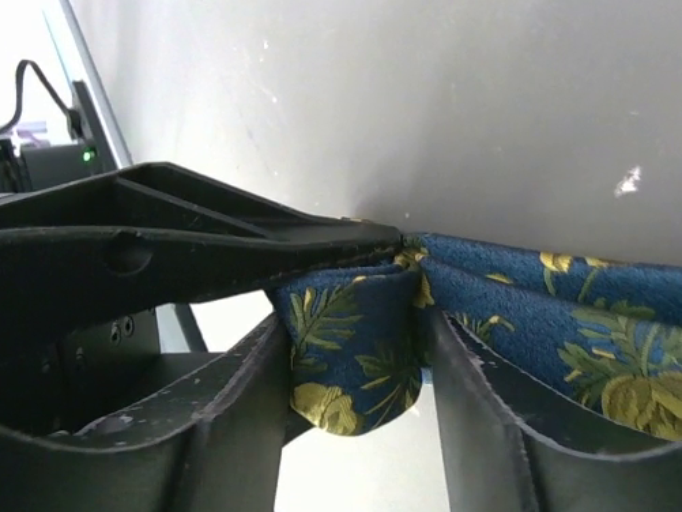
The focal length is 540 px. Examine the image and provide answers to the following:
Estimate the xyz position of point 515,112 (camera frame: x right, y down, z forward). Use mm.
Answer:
(39, -32, 117)

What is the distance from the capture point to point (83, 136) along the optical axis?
52.8 centimetres

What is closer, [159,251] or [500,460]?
[500,460]

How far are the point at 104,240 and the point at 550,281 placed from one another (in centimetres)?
9.0

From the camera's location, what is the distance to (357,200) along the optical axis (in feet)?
0.587

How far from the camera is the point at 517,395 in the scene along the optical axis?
0.087 metres

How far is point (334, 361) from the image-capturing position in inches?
5.18

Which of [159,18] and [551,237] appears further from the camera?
[159,18]

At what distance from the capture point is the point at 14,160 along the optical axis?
0.468m

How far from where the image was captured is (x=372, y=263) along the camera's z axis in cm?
15.0

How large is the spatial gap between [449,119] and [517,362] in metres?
0.063

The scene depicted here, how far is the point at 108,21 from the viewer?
0.417 meters

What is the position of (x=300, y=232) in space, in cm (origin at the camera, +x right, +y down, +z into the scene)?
(-1.1, -0.7, 15.0)

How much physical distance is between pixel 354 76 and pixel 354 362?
3.49 inches

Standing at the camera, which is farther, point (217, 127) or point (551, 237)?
point (217, 127)

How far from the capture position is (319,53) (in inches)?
7.04

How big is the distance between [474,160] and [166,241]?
0.075 metres
